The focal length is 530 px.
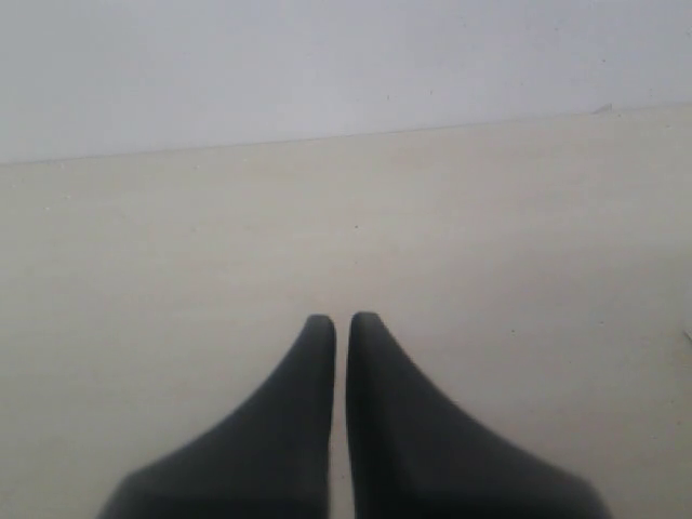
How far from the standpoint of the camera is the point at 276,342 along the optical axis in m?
0.39

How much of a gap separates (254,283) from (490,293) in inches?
7.67

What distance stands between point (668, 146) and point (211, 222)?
0.51 metres

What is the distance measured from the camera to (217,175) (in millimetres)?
646

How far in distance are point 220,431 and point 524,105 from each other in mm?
707

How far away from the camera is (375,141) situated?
69.7 cm

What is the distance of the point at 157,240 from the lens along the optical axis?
0.53 meters

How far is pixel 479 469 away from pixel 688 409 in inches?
12.81

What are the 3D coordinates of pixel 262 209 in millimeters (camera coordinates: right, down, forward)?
(-87, -28, 566)

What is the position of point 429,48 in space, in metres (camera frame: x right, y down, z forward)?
(0.103, -0.226, 0.644)

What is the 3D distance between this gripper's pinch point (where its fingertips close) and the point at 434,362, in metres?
0.26

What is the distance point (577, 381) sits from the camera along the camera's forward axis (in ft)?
1.11

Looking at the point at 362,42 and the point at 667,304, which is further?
the point at 362,42

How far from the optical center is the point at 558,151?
0.62m

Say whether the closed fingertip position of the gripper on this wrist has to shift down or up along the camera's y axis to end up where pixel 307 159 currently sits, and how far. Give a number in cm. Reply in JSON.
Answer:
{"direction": "up", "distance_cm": 12.8}

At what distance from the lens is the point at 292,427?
2.75 inches

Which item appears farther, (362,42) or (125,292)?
(362,42)

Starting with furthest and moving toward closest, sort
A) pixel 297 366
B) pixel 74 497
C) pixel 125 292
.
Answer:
pixel 125 292 > pixel 74 497 > pixel 297 366

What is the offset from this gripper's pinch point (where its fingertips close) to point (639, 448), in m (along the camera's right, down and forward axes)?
(0.161, 0.085, 0.176)

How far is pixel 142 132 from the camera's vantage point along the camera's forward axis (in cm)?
67.2

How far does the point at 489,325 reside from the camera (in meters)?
0.39

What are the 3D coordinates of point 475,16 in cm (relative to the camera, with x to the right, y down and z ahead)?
(15.4, -25.7, 63.0)

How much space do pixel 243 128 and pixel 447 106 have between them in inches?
10.36

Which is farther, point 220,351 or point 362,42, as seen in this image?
point 362,42

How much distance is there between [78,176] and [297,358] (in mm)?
676

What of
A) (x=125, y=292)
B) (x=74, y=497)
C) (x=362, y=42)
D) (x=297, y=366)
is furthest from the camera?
(x=362, y=42)

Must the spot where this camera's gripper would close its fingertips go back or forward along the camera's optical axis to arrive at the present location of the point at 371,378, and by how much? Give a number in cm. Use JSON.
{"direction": "back", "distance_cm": 3.3}
